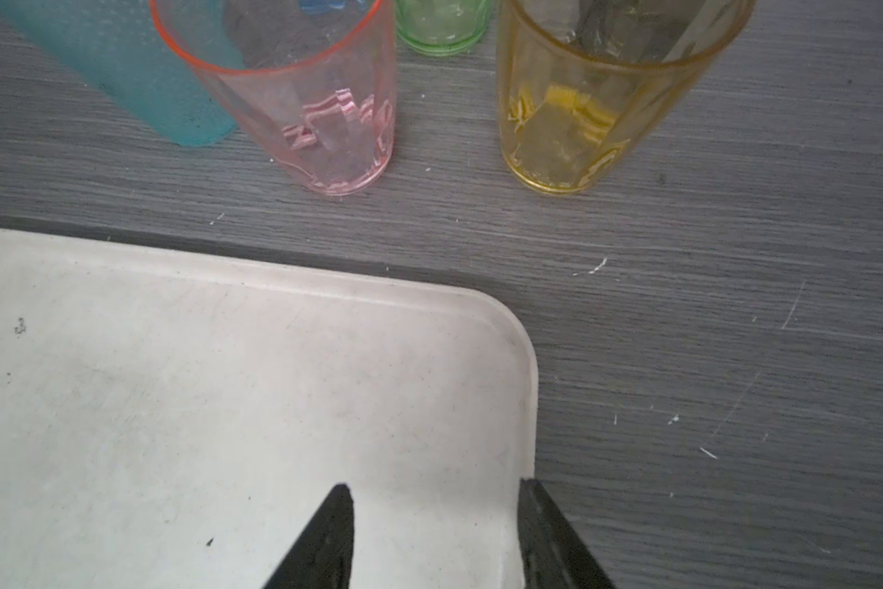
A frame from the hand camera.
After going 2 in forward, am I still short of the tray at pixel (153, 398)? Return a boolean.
True

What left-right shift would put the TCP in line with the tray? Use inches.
5.5 in left.

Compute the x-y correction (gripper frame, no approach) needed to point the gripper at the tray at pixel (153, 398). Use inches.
5.5 in left and 1.5 in down.

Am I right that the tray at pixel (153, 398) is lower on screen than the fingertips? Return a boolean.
False.

